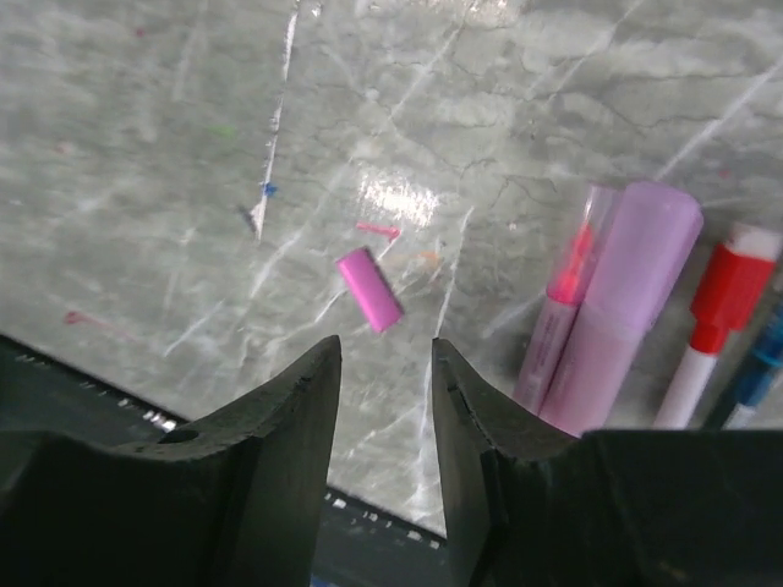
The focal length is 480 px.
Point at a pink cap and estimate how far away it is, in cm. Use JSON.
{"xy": [360, 272], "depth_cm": 17.9}
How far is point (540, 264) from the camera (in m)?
0.166
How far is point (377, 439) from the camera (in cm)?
21.3
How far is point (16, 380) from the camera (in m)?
0.265
